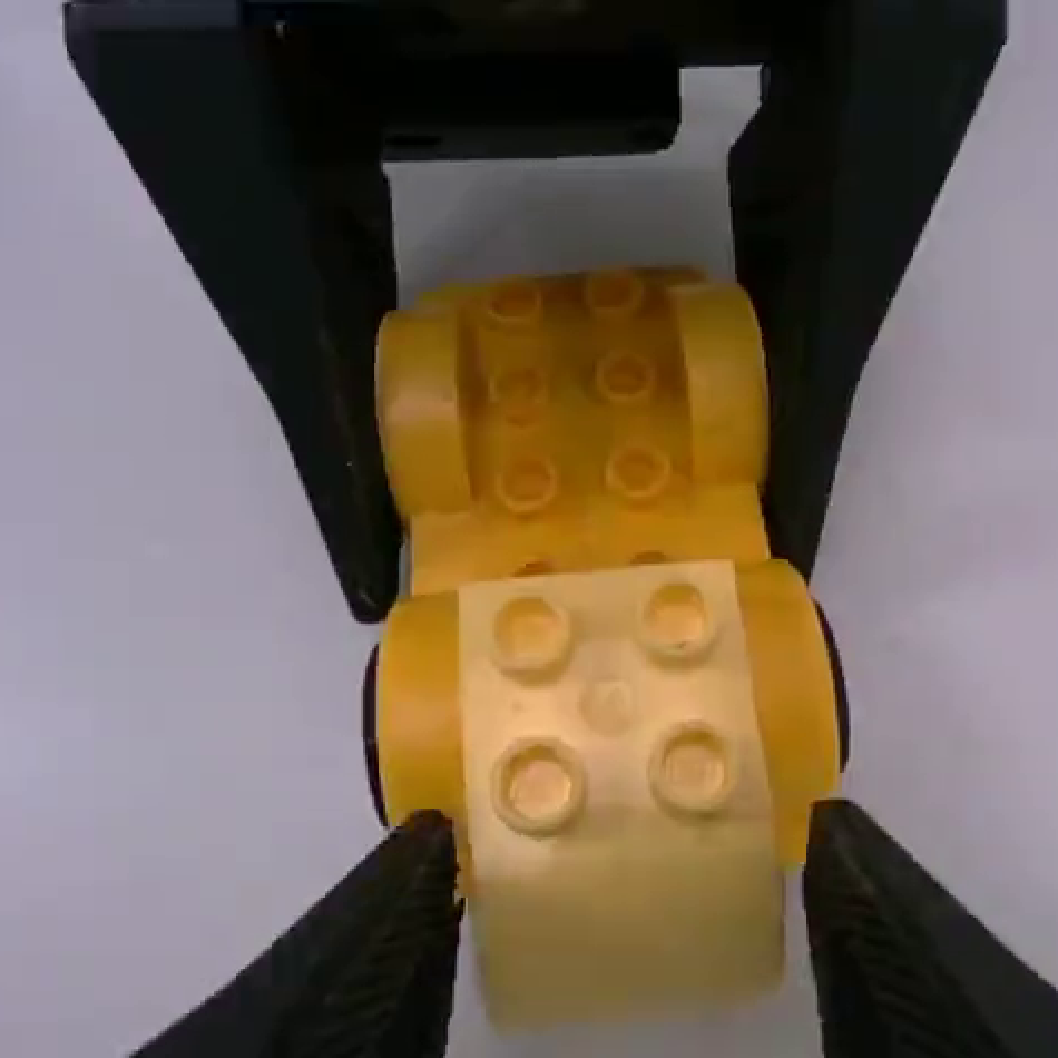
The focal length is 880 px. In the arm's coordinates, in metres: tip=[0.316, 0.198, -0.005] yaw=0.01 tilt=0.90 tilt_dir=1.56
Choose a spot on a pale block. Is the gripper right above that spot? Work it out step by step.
Pale block: at (620, 700)
Where the gripper would land: (637, 853)
Offset right in the picture ≈ -0.002 m
Offset up in the picture ≈ 0.016 m
Picture right, in the arm's axes = (cos(yaw), sin(yaw)) = (cos(0.01), sin(0.01)) = (1.000, 0.010)
Picture up, in the arm's axes = (-sin(yaw), cos(yaw)) = (-0.010, 1.000)
Move = offset right × picture right + offset up × picture up = -0.002 × (1.000, 0.010) + 0.016 × (-0.010, 1.000) = (-0.002, 0.016) m
New position = tip + move = (0.316, 0.198) + (-0.002, 0.016) = (0.314, 0.214) m
Length of the move = √((-0.002)² + 0.016²) = 0.016 m
Lined up (within 0.02 m)? 0.016 < 0.02, so yes
